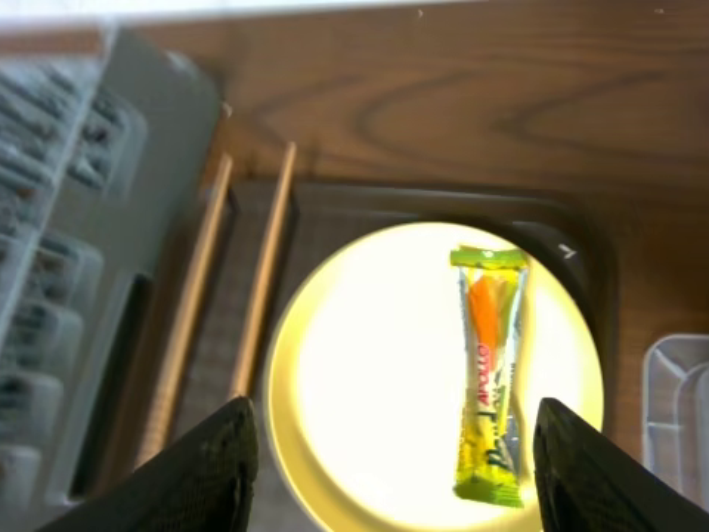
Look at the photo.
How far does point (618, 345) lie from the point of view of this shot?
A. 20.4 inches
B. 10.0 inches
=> B
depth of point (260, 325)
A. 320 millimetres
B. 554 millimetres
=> A
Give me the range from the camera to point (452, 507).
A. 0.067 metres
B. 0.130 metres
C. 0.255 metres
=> C
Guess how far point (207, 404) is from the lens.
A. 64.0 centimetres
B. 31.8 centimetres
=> B
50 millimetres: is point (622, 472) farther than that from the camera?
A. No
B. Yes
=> B
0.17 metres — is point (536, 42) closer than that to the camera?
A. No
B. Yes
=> A
